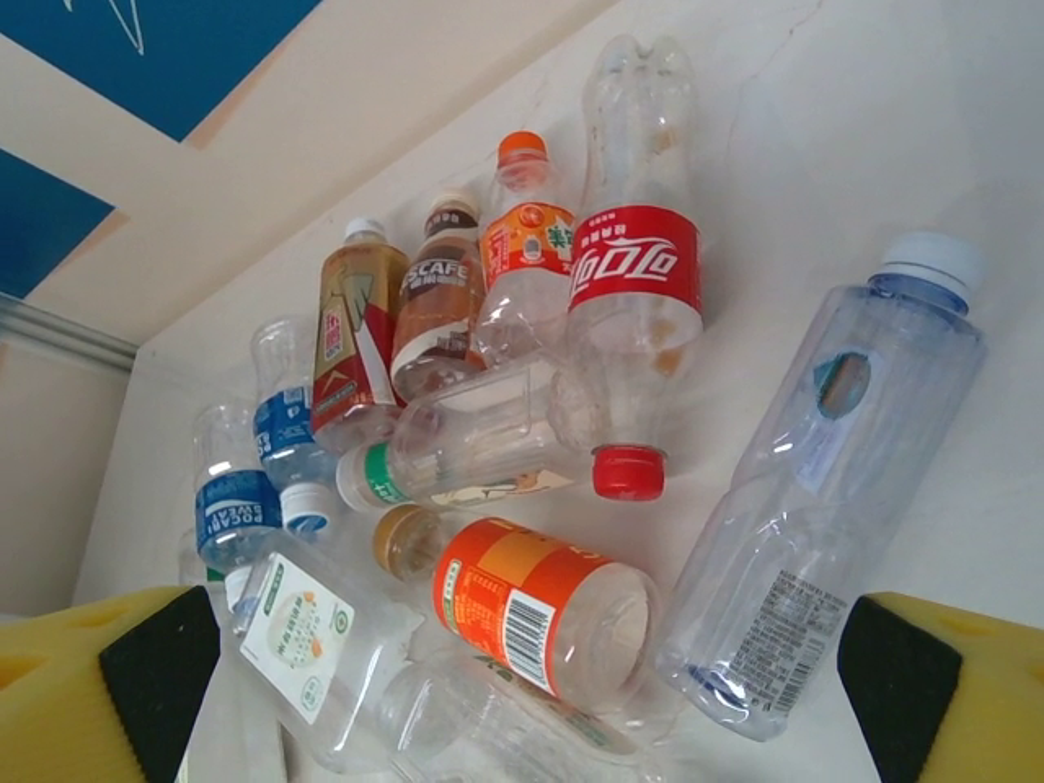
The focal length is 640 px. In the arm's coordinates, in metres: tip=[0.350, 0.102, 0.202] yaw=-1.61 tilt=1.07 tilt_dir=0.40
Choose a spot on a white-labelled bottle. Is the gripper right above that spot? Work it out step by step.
White-labelled bottle: pixel (850, 433)
Where the gripper would land: (817, 666)
Error right in the image ~ 0.025 m
Error up in the image ~ 0.073 m
Image right, in the arm's axes = (cos(yaw), sin(yaw)) = (cos(-1.61), sin(-1.61)) = (-0.039, -0.999)
Image up, in the arm's axes = (-sin(yaw), cos(yaw)) = (0.999, -0.039)
Move = error right * image right + error up * image up = 0.025 * (-0.039, -0.999) + 0.073 * (0.999, -0.039) = (0.072, -0.028) m
New position = tip + move = (0.350, 0.102) + (0.072, -0.028) = (0.422, 0.074) m
Distance to move = sqrt(0.072**2 + (-0.028)**2) = 0.077 m
Lined up (within 0.02 m)? 0.077 >= 0.02, so no
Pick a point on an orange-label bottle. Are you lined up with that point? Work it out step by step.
Orange-label bottle: pixel (509, 578)
Where the gripper would land: (817, 666)
Error right in the image ~ -0.108 m
Error up in the image ~ 0.036 m
Image right, in the arm's axes = (cos(yaw), sin(yaw)) = (cos(-1.61), sin(-1.61)) = (-0.039, -0.999)
Image up, in the arm's axes = (-sin(yaw), cos(yaw)) = (0.999, -0.039)
Move = error right * image right + error up * image up = -0.108 * (-0.039, -0.999) + 0.036 * (0.999, -0.039) = (0.040, 0.106) m
New position = tip + move = (0.350, 0.102) + (0.040, 0.106) = (0.390, 0.208) m
Distance to move = sqrt(0.040**2 + 0.106**2) = 0.113 m
Lined up (within 0.02 m)? 0.113 >= 0.02, so no
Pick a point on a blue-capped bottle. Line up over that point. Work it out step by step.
Blue-capped bottle: pixel (299, 465)
Where the gripper would land: (817, 666)
Error right in the image ~ -0.294 m
Error up in the image ~ 0.126 m
Image right, in the arm's axes = (cos(yaw), sin(yaw)) = (cos(-1.61), sin(-1.61)) = (-0.039, -0.999)
Image up, in the arm's axes = (-sin(yaw), cos(yaw)) = (0.999, -0.039)
Move = error right * image right + error up * image up = -0.294 * (-0.039, -0.999) + 0.126 * (0.999, -0.039) = (0.137, 0.289) m
New position = tip + move = (0.350, 0.102) + (0.137, 0.289) = (0.487, 0.391) m
Distance to move = sqrt(0.137**2 + 0.289**2) = 0.320 m
Already lined up (within 0.02 m)? 0.320 >= 0.02, so no
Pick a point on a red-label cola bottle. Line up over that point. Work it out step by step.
Red-label cola bottle: pixel (637, 325)
Where the gripper would land: (817, 666)
Error right in the image ~ -0.046 m
Error up in the image ~ 0.137 m
Image right, in the arm's axes = (cos(yaw), sin(yaw)) = (cos(-1.61), sin(-1.61)) = (-0.039, -0.999)
Image up, in the arm's axes = (-sin(yaw), cos(yaw)) = (0.999, -0.039)
Move = error right * image right + error up * image up = -0.046 * (-0.039, -0.999) + 0.137 * (0.999, -0.039) = (0.139, 0.041) m
New position = tip + move = (0.350, 0.102) + (0.139, 0.041) = (0.489, 0.143) m
Distance to move = sqrt(0.139**2 + 0.041**2) = 0.145 m
Already lined up (within 0.02 m)? 0.145 >= 0.02, so no
